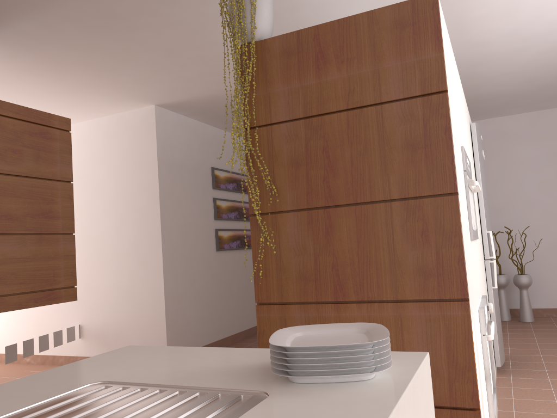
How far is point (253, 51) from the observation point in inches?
87.9

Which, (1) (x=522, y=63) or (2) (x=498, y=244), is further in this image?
(2) (x=498, y=244)

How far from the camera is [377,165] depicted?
6.45ft

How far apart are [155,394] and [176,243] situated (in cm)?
392

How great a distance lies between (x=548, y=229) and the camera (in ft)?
19.1

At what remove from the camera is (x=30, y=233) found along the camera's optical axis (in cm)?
286

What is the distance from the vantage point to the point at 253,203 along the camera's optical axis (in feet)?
7.20

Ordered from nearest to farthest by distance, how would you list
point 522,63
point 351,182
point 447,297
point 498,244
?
point 447,297 < point 351,182 < point 522,63 < point 498,244

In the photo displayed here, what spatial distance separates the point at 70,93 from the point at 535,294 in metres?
5.58

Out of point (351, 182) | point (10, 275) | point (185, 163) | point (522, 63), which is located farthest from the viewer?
point (185, 163)

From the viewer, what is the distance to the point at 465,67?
422 cm

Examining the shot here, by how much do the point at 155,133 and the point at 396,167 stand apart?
320cm

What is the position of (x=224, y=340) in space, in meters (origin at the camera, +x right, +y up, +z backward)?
(-0.59, -1.45, -5.34)

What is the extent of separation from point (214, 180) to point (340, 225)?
359cm

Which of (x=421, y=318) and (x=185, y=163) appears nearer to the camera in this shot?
(x=421, y=318)

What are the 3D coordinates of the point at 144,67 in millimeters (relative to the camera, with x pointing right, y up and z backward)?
(-1028, 1087, -3714)

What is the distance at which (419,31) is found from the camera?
6.30 feet

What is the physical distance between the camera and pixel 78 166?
5.01 m

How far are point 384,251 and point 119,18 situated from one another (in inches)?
85.0

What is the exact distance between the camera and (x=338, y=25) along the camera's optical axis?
206 centimetres

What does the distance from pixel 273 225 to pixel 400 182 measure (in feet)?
1.92

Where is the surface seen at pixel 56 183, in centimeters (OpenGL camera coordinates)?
(-141, 16, -306)

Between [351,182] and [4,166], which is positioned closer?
[351,182]
